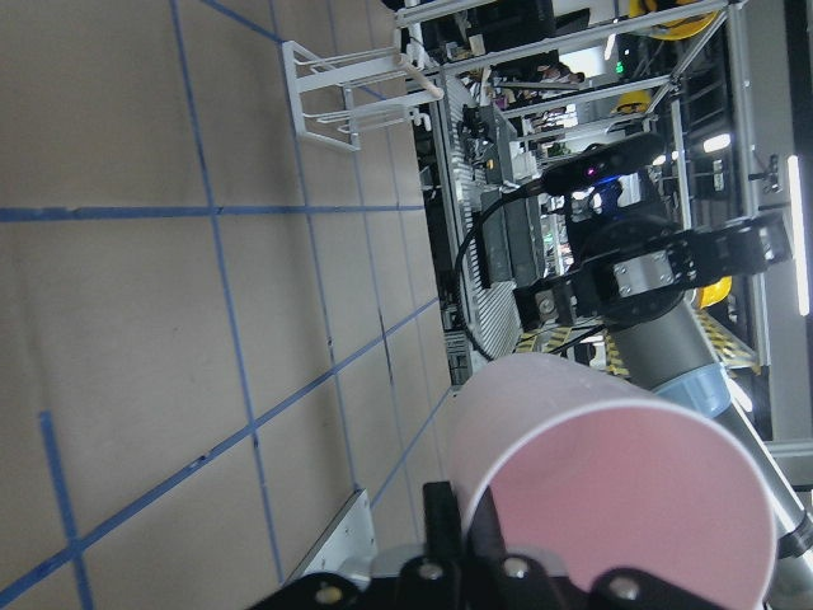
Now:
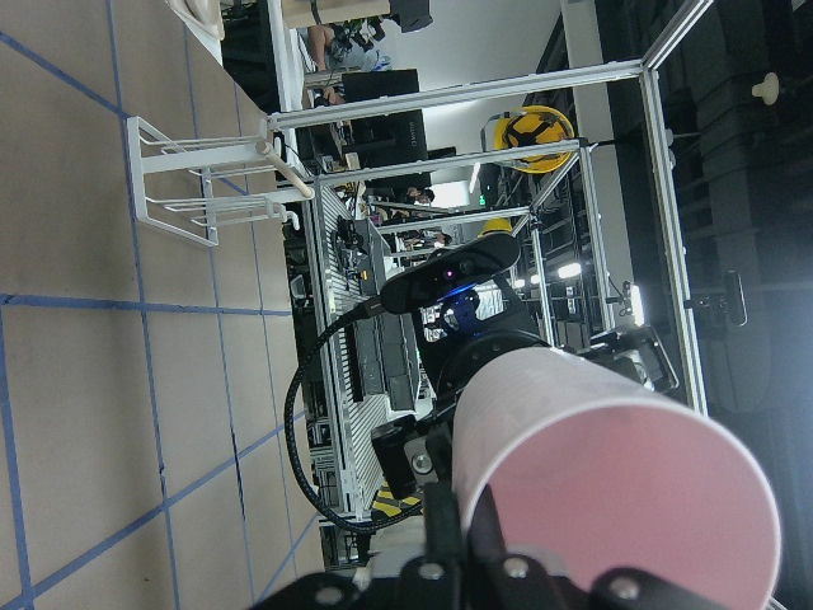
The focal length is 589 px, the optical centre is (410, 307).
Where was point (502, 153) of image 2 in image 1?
[638, 20]
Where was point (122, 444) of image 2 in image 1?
[302, 321]
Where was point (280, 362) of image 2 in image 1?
[415, 253]
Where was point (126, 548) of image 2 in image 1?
[310, 400]
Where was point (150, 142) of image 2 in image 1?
[302, 63]
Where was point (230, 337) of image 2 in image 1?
[374, 231]
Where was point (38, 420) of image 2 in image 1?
[247, 302]
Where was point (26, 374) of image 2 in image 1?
[236, 267]
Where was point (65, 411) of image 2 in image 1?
[263, 295]
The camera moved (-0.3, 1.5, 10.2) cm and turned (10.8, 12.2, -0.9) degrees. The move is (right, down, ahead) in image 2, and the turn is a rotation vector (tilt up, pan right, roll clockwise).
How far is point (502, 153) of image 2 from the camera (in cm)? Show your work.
Match in image 1: (638, 20)
Lens distortion: small
Without the rotation = (638, 20) rotated by (-10.8, -12.2, 0.9) degrees = (496, 161)
Disparity in y = 161 − 153 = 8 px, too small to triangulate
Depth by eye ≈ 187.1 cm
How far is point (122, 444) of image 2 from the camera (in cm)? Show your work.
Match in image 1: (302, 321)
Lens distortion: small
Without the rotation = (302, 321) rotated by (-10.8, -12.2, 0.9) degrees = (159, 436)
Disparity in x = 159 − 122 = 37 px
Pixels from centre = 159 − 410 = -251 px
Depth = (focal length × move right − pixels from centre × move ahead) ÷ disparity = (589 × (-0.3) − (-251) × 10.2) ÷ 37 = (-176.7 − (-2560.2)) ÷ 37 = 2383.5 ÷ 37 = 64.4 cm
